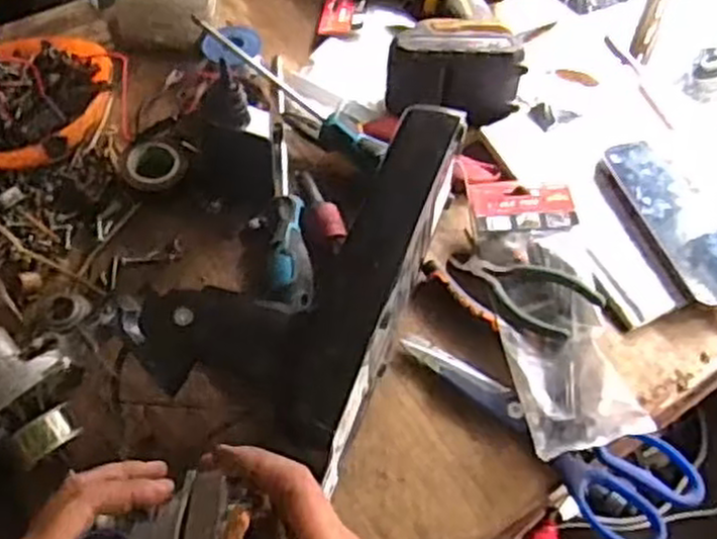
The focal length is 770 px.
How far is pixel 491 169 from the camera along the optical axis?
0.645 metres

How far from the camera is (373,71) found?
70.3 cm

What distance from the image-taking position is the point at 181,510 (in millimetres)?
385

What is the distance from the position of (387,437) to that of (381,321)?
0.366ft

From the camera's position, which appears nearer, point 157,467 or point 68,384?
point 157,467

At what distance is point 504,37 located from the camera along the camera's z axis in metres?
0.643

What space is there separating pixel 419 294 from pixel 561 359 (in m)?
0.117

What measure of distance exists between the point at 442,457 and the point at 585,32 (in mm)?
466

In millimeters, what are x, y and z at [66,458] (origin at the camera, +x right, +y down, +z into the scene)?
(-185, 120, 484)

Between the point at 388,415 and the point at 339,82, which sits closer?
the point at 388,415

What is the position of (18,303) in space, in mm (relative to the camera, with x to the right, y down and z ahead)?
(-253, 25, 563)

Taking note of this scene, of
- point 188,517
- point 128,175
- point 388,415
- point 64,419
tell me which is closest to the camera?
point 188,517

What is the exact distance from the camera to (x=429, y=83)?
657 millimetres

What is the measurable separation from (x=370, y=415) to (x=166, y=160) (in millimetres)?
268

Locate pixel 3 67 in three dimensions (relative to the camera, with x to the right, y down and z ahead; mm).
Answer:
(-290, -165, 609)

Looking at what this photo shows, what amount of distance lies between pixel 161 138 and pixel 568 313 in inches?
13.77

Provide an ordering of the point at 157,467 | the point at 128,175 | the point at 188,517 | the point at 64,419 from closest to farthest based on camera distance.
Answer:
the point at 188,517, the point at 157,467, the point at 64,419, the point at 128,175

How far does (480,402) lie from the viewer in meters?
0.538

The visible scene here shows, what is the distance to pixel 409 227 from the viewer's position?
47.9cm

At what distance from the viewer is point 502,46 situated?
0.639m

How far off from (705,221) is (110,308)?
457 mm

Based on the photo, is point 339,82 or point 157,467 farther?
point 339,82

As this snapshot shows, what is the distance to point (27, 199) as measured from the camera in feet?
2.003
